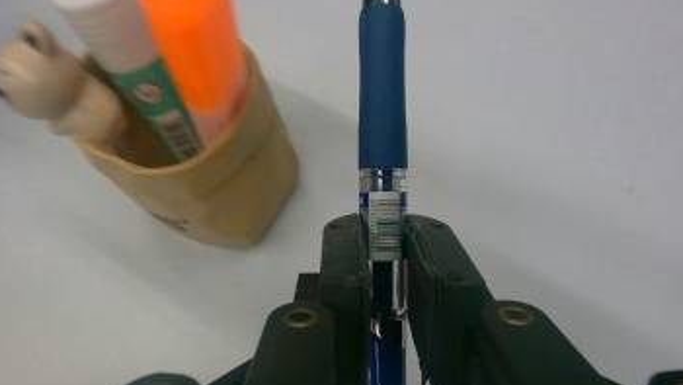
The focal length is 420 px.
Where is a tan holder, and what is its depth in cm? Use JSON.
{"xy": [217, 196], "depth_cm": 15.8}
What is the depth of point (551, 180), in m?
0.201
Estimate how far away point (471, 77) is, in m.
0.228
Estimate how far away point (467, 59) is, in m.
0.233
